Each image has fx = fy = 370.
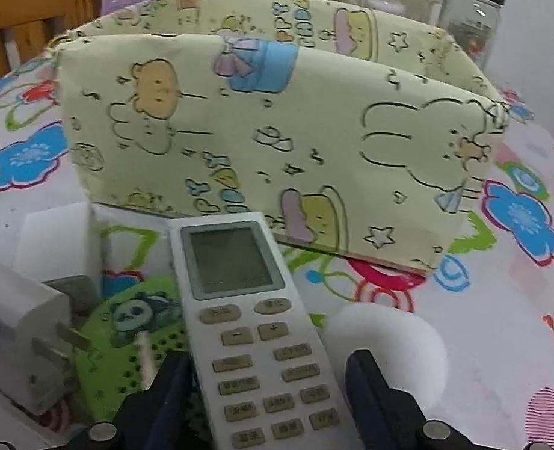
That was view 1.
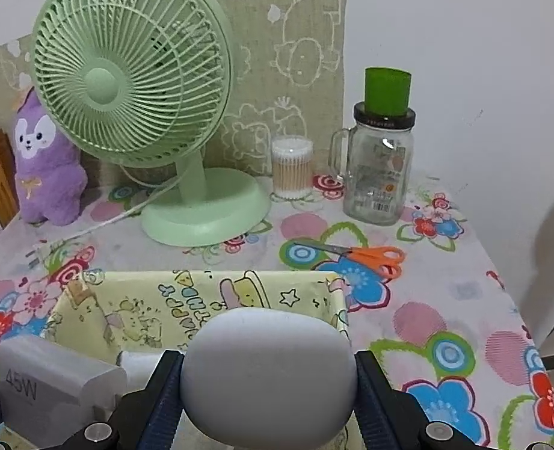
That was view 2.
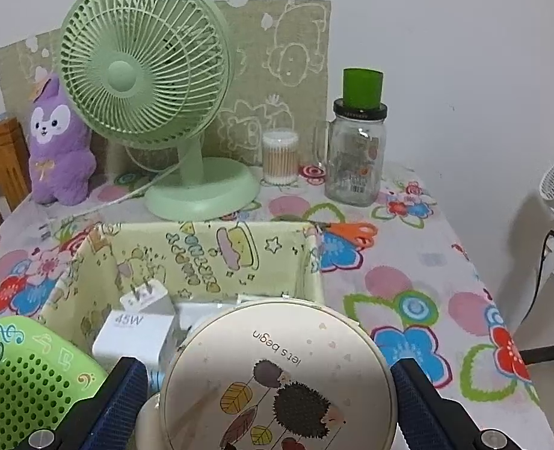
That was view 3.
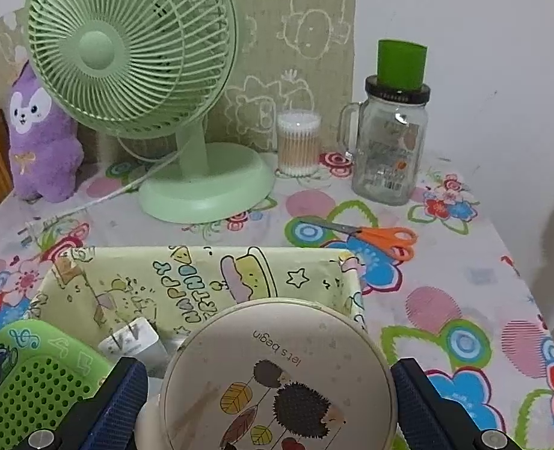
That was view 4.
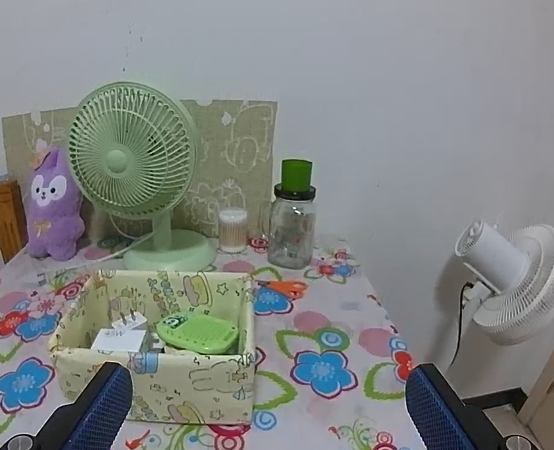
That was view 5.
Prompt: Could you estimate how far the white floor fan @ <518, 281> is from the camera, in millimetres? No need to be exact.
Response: 657 millimeters.

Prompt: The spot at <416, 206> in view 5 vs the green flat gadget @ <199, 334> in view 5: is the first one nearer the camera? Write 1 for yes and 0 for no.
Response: 0

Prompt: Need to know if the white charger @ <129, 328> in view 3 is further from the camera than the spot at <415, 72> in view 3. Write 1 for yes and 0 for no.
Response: 0

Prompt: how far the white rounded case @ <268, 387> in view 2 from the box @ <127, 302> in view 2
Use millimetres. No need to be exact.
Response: 191 millimeters.

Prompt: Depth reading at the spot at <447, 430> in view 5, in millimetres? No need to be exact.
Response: 76 millimeters.

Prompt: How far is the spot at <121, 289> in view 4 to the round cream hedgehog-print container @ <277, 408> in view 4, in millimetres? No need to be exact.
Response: 175 millimeters.

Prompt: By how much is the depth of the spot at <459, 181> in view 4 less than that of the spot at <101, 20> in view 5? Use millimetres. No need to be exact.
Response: 114 millimeters.

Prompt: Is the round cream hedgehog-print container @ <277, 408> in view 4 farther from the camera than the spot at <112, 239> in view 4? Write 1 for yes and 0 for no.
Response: 0

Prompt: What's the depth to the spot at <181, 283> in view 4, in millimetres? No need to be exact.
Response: 232 millimeters.

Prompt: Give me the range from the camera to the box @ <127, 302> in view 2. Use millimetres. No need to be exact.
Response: 254 millimeters.

